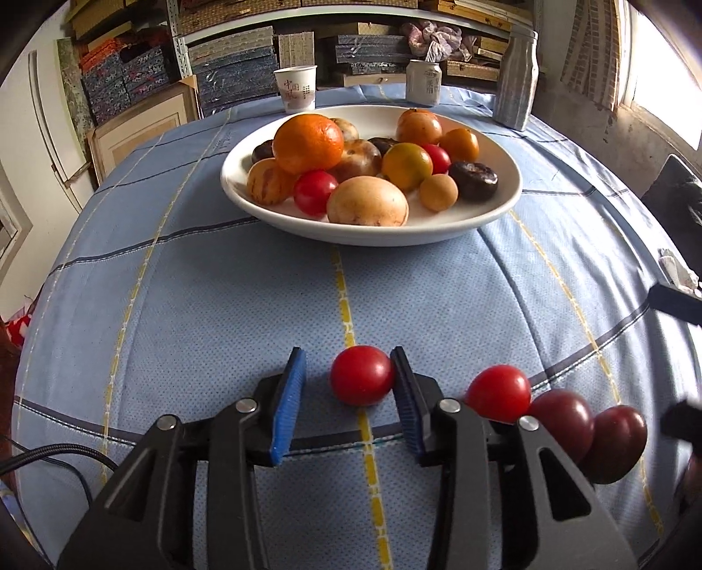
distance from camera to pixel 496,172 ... 7.7 inches
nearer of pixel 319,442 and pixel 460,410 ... pixel 460,410
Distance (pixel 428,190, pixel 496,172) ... 3.5 inches
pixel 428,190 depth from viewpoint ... 6.6 inches
